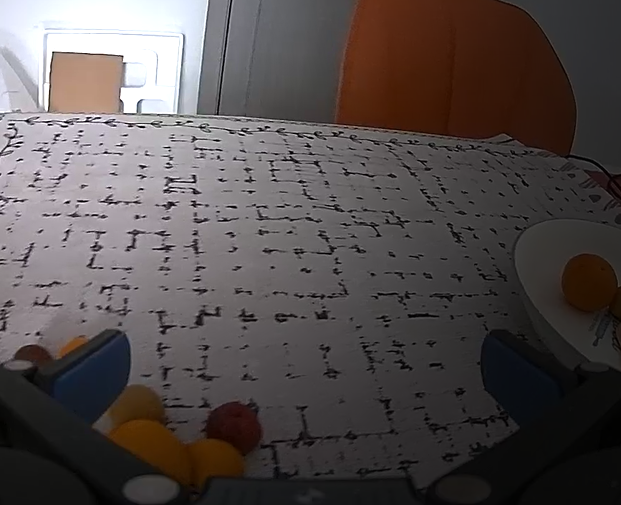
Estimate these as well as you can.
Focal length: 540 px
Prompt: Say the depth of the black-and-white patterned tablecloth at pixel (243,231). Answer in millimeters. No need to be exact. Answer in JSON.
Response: {"result_mm": 368}

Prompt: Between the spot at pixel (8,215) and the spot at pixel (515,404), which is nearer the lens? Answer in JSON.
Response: {"result": "spot at pixel (515,404)"}

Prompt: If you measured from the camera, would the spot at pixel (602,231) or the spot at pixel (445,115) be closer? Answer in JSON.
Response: {"result": "spot at pixel (602,231)"}

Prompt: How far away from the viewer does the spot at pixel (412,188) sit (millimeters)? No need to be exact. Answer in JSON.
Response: {"result_mm": 473}

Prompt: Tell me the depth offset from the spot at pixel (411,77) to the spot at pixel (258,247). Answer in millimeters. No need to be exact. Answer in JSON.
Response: {"result_mm": -442}

